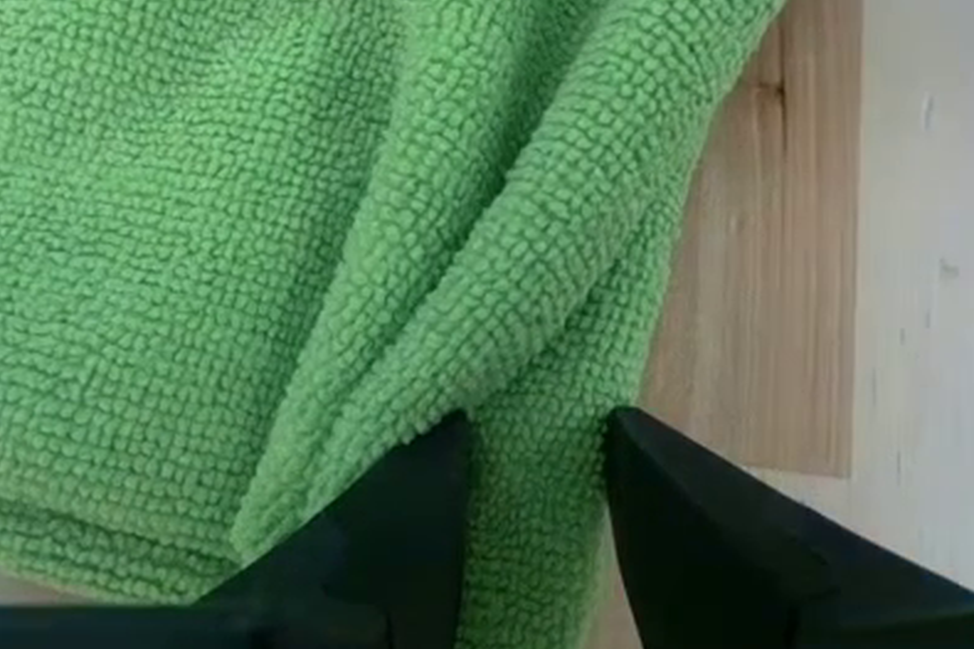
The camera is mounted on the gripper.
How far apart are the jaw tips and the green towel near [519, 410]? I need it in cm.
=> Approx. 0.6 cm
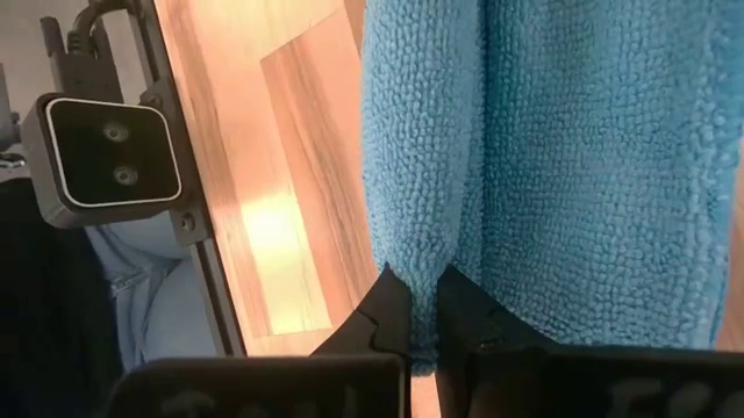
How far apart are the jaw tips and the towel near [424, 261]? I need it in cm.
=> Approx. 1.7 cm
